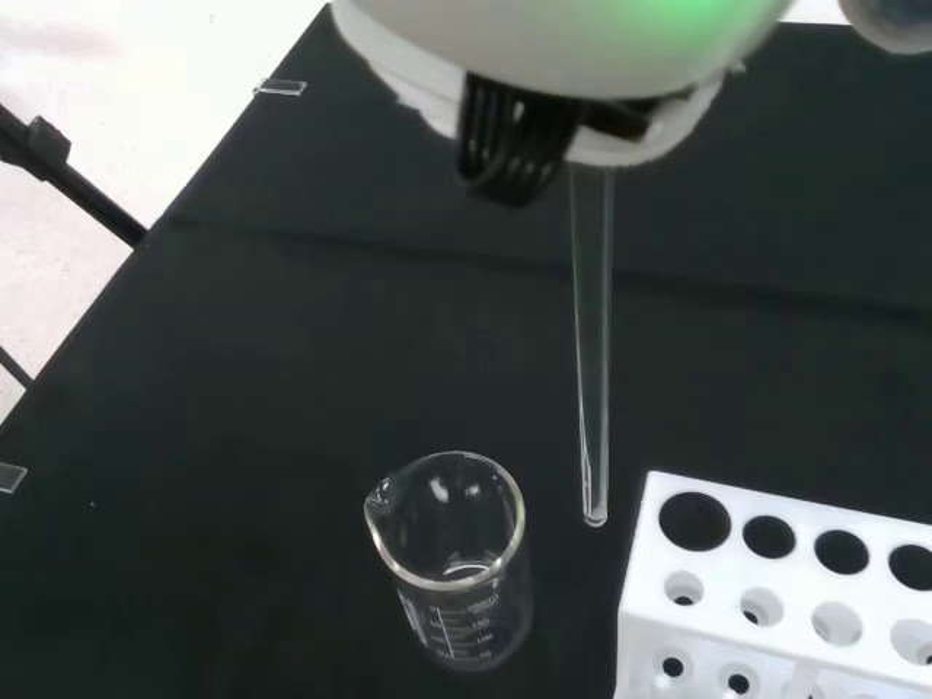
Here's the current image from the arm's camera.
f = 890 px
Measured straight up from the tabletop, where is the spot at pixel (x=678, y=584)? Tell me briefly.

It's 81 millimetres up.

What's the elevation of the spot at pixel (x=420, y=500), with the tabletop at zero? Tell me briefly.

It's 73 millimetres up.

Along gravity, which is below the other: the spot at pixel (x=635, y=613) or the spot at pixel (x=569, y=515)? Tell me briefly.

The spot at pixel (x=569, y=515) is lower.

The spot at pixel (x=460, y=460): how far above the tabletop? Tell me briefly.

It's 94 millimetres up.

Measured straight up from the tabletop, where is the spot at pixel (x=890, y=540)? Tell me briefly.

It's 86 millimetres up.

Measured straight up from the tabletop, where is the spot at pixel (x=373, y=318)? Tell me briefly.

It's 0 millimetres up.

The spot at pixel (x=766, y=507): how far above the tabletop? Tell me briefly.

It's 86 millimetres up.

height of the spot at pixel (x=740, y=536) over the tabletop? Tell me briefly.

It's 87 millimetres up.

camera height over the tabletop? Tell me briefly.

It's 437 millimetres up.

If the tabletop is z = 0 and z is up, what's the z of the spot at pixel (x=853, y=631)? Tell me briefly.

It's 80 millimetres up.

